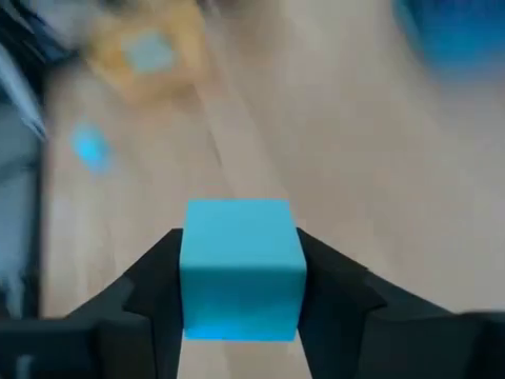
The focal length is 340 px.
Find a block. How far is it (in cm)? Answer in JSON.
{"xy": [241, 254], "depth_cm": 8.5}
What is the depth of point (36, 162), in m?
0.48
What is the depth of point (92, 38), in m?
0.48
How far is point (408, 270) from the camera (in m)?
0.25
